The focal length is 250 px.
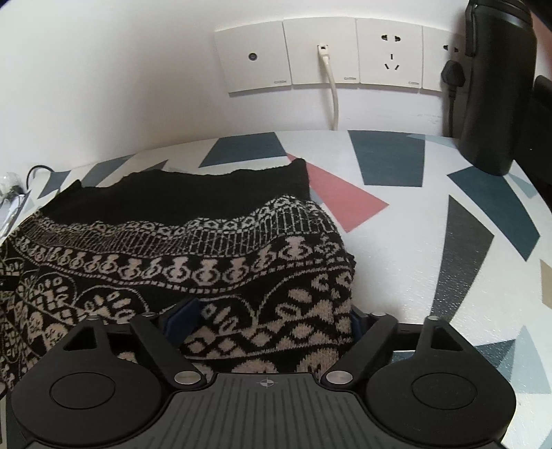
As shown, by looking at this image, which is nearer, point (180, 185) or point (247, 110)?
point (180, 185)

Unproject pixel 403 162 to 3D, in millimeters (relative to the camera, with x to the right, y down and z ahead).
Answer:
(155, -85, 245)

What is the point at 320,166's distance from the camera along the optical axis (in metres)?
0.262

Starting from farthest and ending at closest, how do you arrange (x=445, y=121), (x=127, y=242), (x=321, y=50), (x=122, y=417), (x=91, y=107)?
(x=91, y=107), (x=445, y=121), (x=321, y=50), (x=127, y=242), (x=122, y=417)

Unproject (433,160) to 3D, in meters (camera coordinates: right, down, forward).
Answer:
(0.197, -0.093, 0.241)

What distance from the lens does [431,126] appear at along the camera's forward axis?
0.280 m

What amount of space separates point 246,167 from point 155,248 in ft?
0.462

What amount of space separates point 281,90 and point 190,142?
0.523 feet

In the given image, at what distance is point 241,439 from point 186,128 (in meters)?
0.395

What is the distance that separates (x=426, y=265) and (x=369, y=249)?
47 mm

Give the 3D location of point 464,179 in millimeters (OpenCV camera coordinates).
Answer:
(222, -67, 213)

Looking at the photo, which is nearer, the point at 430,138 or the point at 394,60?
the point at 394,60

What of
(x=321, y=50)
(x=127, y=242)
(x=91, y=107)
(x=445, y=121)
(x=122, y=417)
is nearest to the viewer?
(x=122, y=417)

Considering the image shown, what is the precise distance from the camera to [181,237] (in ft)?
0.633

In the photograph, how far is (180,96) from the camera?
315mm

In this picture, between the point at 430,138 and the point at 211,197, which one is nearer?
the point at 211,197

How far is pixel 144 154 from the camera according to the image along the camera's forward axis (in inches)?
14.73

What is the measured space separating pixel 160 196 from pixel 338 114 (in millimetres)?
230

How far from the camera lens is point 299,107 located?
30.9cm

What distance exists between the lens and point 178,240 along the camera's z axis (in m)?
0.195

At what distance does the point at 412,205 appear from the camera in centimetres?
20.4

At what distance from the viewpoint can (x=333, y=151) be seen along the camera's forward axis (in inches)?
10.90

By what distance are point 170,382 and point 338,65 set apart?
33.7 cm
